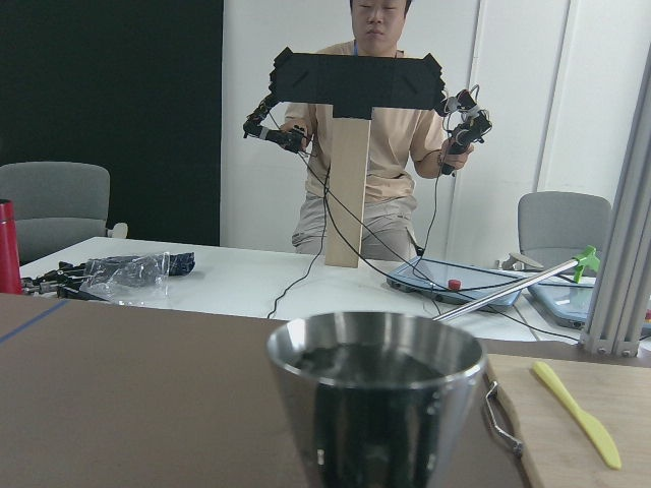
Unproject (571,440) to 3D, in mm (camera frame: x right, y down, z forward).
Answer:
(230, 182, 442)

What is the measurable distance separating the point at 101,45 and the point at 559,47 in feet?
7.431

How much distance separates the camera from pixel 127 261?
3.365 feet

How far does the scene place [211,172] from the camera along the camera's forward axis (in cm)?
249.0

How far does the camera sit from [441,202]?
2.560 metres

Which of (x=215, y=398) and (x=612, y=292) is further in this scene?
(x=612, y=292)

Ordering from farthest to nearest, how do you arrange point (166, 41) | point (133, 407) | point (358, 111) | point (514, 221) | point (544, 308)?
1. point (514, 221)
2. point (166, 41)
3. point (358, 111)
4. point (544, 308)
5. point (133, 407)

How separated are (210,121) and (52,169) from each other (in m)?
0.768

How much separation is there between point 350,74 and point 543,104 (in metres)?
1.628

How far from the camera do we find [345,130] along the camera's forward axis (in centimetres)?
121.6

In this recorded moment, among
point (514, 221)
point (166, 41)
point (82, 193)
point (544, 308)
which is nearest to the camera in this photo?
point (544, 308)

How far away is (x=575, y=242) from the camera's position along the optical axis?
82.85 inches

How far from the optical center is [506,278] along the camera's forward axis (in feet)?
3.899

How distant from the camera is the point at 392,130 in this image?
1623mm

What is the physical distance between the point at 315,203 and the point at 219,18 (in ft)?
4.135

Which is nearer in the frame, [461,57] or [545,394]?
[545,394]

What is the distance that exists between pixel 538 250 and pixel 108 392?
1.972m

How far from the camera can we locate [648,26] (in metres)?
2.269

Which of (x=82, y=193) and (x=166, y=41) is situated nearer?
(x=82, y=193)

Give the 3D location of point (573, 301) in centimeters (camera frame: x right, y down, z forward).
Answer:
(55.9, 12.4, 106.9)

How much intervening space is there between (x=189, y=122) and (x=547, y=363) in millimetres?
2228

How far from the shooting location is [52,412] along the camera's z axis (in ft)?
1.531

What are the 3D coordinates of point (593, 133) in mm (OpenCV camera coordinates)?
(1364, -577, 2408)
